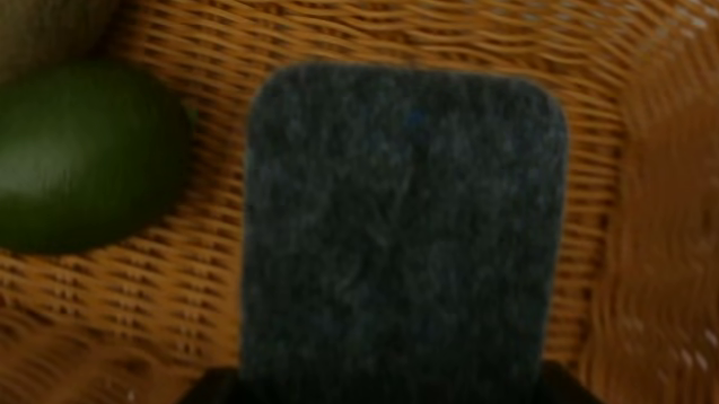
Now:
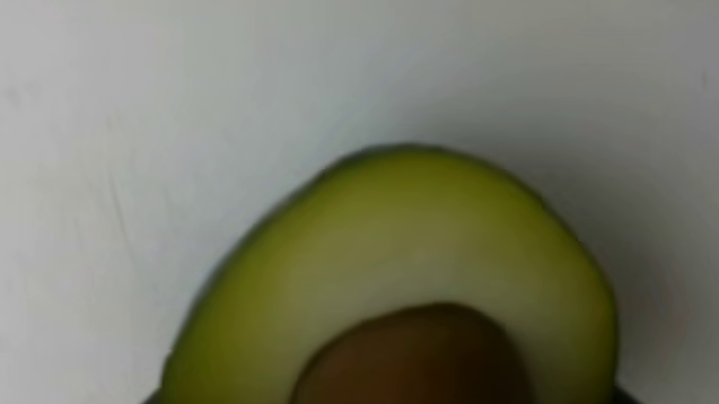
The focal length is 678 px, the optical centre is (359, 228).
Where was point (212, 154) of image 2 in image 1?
out of view
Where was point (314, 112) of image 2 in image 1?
out of view
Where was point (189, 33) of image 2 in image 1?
out of view
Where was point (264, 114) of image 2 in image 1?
out of view
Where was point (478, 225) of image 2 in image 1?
out of view
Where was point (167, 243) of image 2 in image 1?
out of view
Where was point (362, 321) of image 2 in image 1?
out of view
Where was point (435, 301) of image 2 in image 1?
out of view
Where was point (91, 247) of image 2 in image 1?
out of view
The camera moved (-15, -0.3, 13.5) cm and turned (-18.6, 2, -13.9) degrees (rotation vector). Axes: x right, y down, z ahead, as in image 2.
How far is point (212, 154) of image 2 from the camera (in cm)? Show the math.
Same point in image 1: out of view, so can't triangulate
Depth ≈ 12.3 cm
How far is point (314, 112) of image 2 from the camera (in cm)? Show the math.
Same point in image 1: out of view, so can't triangulate
Depth ≈ 12.1 cm
